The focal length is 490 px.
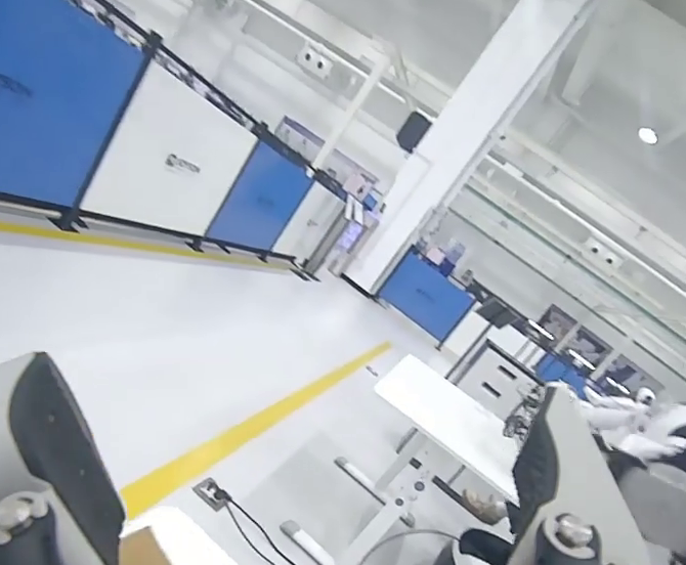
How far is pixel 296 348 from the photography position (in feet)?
11.68

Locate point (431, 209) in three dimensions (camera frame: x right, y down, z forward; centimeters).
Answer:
(124.6, -100.6, 733.4)

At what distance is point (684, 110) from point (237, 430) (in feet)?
26.06

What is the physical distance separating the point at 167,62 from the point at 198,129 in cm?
50.9

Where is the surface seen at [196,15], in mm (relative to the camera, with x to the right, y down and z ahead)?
(-2237, -4009, 7864)

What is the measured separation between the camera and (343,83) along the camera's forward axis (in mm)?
8118

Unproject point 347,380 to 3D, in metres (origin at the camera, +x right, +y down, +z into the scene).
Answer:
(0.043, 0.734, 3.640)

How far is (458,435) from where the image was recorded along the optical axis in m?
1.55

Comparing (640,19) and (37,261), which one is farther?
(640,19)

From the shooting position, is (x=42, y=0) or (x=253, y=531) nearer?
(x=253, y=531)

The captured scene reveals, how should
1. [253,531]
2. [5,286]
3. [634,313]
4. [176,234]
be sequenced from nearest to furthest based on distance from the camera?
[253,531] < [5,286] < [176,234] < [634,313]

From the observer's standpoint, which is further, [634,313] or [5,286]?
[634,313]

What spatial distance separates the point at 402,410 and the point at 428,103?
7.53 meters

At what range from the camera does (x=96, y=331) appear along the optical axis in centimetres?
203.3

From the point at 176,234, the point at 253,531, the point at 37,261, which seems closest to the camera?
the point at 253,531

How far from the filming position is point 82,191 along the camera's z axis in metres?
2.75

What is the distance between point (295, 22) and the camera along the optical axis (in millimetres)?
8072

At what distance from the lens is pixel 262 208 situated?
4665mm

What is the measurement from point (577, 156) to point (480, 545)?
7668 millimetres

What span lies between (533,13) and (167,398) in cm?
682.0

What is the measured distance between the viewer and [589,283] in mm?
8326

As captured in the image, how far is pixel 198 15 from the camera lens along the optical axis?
7.87 m

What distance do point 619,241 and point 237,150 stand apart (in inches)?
261.66
